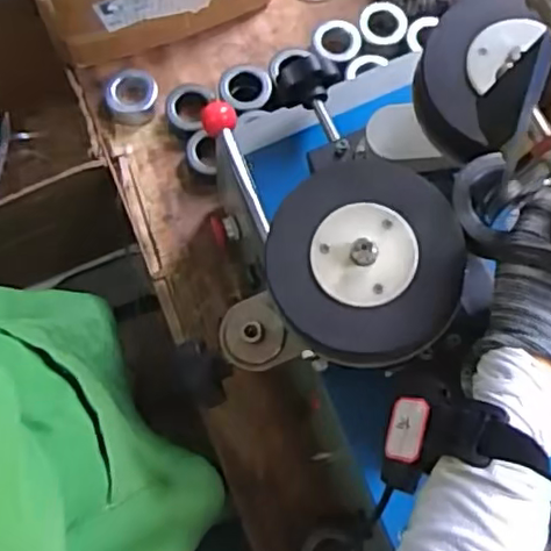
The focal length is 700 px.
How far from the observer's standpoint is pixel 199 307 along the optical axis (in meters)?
0.89

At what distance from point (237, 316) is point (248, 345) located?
0.085 ft

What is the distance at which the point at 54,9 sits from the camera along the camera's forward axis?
0.83m

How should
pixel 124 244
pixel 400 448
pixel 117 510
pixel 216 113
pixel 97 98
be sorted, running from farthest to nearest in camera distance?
1. pixel 124 244
2. pixel 97 98
3. pixel 216 113
4. pixel 117 510
5. pixel 400 448

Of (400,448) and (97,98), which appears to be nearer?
(400,448)

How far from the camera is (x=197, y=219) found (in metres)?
0.90

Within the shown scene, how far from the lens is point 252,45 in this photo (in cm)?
98.4

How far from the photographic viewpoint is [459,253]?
46.8 centimetres

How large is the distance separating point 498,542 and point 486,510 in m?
0.01

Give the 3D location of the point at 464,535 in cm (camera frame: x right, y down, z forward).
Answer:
(9.5, 13.0, 35.6)

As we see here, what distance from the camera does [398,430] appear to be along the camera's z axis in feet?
1.41

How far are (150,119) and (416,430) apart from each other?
2.171ft

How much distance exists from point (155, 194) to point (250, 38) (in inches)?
10.62

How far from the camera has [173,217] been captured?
910 millimetres

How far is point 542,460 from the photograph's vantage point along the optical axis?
38.0cm

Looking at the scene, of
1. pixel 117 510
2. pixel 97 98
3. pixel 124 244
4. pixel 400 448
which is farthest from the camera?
pixel 124 244

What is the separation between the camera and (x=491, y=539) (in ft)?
1.15

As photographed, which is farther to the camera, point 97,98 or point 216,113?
point 97,98

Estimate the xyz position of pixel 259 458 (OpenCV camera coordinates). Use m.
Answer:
(-0.019, 0.216, 0.836)

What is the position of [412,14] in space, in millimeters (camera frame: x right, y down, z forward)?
(198, -379, 991)

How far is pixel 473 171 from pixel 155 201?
0.54 meters

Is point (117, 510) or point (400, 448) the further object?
point (117, 510)

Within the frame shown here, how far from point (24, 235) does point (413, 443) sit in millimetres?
805
